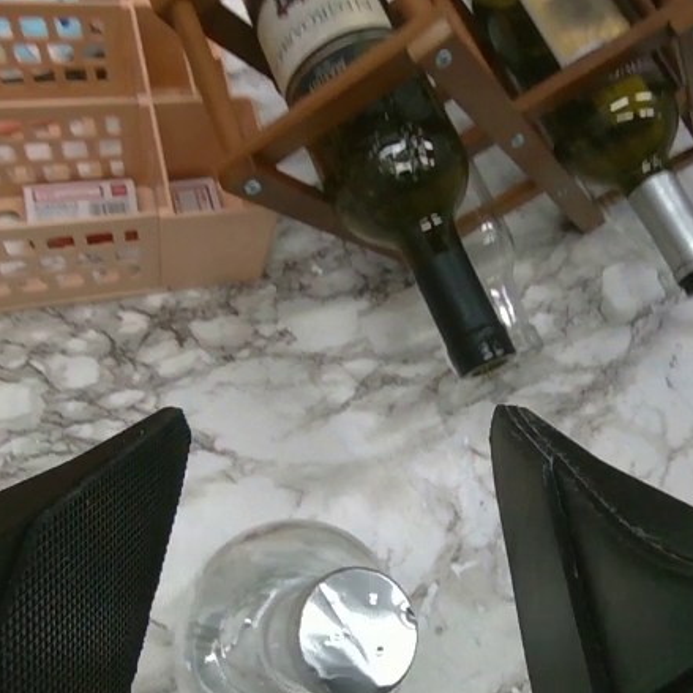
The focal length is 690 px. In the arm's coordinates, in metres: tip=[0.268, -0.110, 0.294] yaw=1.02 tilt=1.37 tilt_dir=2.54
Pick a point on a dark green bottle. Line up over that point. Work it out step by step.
Dark green bottle: pixel (390, 160)
Spot straight below the gripper: (228, 591)
Error right in the picture ≈ 0.045 m
Error up in the picture ≈ 0.172 m
Picture right, in the arm's axes = (cos(yaw), sin(yaw)) = (cos(1.02), sin(1.02)) = (0.523, 0.852)
Picture up, in the arm's axes = (-sin(yaw), cos(yaw)) = (-0.852, 0.523)
Move = error right × picture right + error up × picture up = 0.045 × (0.523, 0.852) + 0.172 × (-0.852, 0.523) = (-0.123, 0.128) m
Goal = tip + move = (0.268, -0.110) + (-0.123, 0.128) = (0.145, 0.018) m
Length of the move = √((-0.123)² + 0.128²) = 0.178 m
Lined up before the move (within 0.02 m)? 0.178 ≥ 0.02, so no
